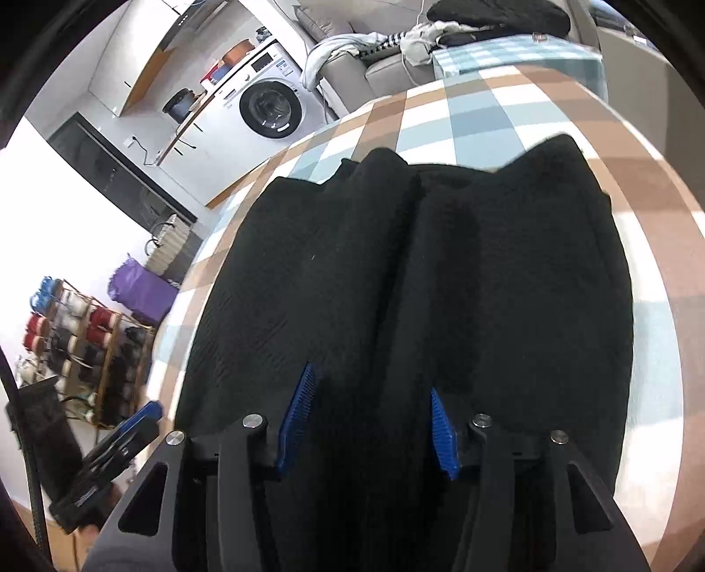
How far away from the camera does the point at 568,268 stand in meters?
0.125

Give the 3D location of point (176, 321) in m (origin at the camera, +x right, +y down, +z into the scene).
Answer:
(-0.326, 0.035, 0.381)

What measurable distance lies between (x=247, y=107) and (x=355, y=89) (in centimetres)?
88.7

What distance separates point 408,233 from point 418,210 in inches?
0.83

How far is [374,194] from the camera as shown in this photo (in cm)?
19.2

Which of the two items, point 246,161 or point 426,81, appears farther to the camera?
point 246,161

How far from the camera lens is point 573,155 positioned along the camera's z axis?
0.437 ft

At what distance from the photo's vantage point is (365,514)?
0.106 metres

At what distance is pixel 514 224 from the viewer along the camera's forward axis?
151mm

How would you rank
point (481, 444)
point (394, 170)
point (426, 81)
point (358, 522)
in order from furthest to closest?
point (426, 81) > point (394, 170) > point (358, 522) > point (481, 444)

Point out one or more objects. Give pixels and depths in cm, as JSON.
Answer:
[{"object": "garment", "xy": [440, 273], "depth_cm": 15.6}]

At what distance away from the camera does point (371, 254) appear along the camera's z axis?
17.0 centimetres

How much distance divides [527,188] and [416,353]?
142mm

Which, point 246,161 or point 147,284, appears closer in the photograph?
point 147,284

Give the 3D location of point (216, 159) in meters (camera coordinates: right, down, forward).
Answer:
(-1.363, -1.316, 1.944)

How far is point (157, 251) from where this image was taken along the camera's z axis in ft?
3.946

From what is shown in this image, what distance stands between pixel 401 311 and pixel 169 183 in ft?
9.676

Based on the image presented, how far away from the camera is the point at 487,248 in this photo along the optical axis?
0.513 ft
